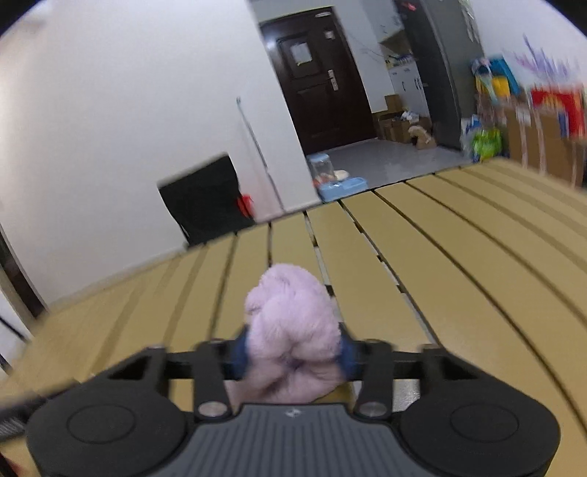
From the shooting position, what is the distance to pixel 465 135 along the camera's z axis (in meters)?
1.72

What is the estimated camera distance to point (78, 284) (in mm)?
1791

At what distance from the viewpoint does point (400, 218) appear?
324mm

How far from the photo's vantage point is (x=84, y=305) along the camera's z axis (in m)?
0.46

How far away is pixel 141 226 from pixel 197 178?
2.704ft

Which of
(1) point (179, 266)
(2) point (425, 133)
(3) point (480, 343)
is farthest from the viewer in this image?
(2) point (425, 133)

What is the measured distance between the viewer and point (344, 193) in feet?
5.40

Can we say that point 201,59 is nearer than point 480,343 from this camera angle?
No

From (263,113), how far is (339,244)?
4.426ft

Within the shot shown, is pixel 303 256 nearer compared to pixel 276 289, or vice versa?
pixel 276 289

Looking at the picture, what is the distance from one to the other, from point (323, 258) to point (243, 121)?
1.38 metres

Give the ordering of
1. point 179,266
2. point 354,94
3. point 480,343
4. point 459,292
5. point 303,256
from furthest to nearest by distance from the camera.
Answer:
point 354,94 → point 179,266 → point 303,256 → point 459,292 → point 480,343

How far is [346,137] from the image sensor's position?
3.51m

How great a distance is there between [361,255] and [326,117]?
145.89 inches

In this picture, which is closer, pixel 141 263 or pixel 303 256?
pixel 303 256

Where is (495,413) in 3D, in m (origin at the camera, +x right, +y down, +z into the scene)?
(0.047, 0.035, 0.044)

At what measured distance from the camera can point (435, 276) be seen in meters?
0.22

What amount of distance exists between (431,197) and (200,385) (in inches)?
14.88

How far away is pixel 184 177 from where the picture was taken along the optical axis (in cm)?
106.4

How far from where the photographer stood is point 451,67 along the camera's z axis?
1.56m

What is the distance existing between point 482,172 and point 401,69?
3470 mm

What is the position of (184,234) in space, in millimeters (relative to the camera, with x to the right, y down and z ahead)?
(-509, -142, 1187)

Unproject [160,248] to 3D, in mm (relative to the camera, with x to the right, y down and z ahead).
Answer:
(-918, -114, 1707)
